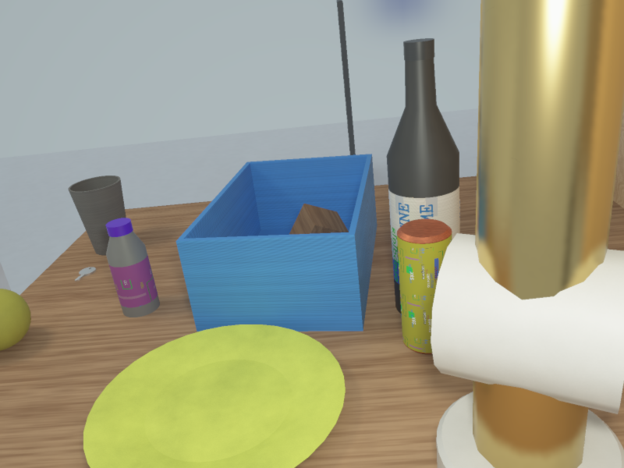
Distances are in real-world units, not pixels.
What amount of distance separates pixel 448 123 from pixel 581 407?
4487 millimetres

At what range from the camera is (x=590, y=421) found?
1.376 ft

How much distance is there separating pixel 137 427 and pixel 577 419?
0.373 metres

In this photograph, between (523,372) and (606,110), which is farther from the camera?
(523,372)

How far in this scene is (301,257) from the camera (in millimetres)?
598

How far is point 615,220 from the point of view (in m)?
0.813

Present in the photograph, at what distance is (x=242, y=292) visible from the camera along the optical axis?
62.9 cm

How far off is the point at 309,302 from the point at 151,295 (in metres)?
0.224

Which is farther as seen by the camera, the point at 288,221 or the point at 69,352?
the point at 288,221

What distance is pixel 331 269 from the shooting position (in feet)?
1.963

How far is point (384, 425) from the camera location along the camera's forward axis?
0.488 meters

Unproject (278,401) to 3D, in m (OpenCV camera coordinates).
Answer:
(-0.032, 0.160, 0.526)

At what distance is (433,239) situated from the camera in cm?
51.8

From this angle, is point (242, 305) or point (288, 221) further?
point (288, 221)

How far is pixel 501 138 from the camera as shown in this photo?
0.999ft

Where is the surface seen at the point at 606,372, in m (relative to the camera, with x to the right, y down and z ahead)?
(0.163, 0.077, 0.305)

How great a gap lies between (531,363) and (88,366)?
0.488 metres
